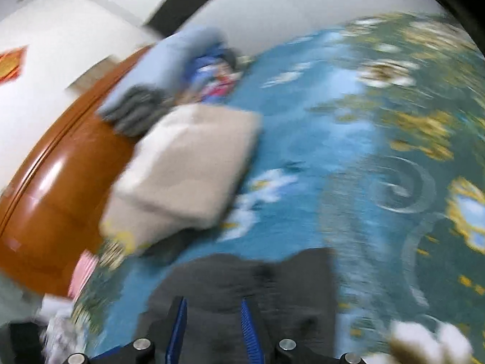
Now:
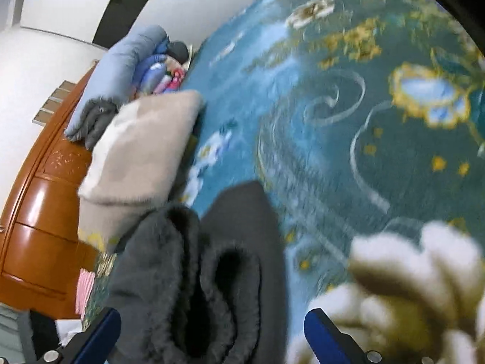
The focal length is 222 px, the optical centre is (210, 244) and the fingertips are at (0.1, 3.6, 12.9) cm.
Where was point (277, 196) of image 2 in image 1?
[337, 264]
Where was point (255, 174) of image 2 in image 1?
[318, 235]
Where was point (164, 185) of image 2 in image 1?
[214, 207]
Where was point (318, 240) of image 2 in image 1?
[368, 315]
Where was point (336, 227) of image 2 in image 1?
[384, 308]
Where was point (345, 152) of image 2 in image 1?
[402, 246]
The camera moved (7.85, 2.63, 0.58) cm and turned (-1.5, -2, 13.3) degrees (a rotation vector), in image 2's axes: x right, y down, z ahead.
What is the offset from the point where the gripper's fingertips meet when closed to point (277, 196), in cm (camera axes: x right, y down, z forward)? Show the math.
Match in image 1: (337, 264)
Lens distortion: too large to triangulate
Depth by eye ~ 18.6 cm
Right of the camera ~ 5.9 cm
Down from the camera ~ -4.2 cm
From the fingertips = (right, down, depth) - fingertips = (5.9, -4.2, 18.6) - (0.1, 3.6, 12.9) = (5.8, -7.8, 5.7) cm
Between the fingers? no
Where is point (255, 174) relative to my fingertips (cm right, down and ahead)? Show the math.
Match in image 1: (318, 235)
Lens distortion: too large to triangulate
Depth by eye ~ 22.1 cm
Right of the camera ~ 4.7 cm
Down from the camera ~ -7.2 cm
From the fingertips = (right, down, depth) - fingertips = (4.7, -7.2, 22.1) - (0.1, 3.6, 12.9) = (4.6, -10.8, 9.2) cm
Between the fingers? no
